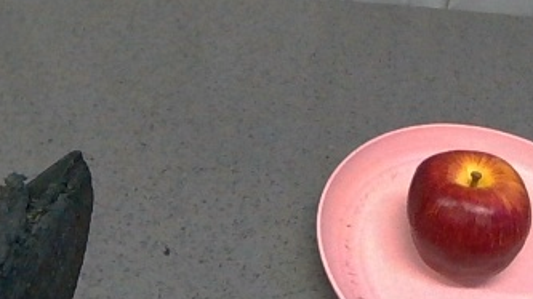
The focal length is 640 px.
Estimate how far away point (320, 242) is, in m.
0.412
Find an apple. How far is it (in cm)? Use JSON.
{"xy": [471, 213], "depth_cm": 38.3}
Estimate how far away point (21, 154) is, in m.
0.506
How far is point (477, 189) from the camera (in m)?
0.392
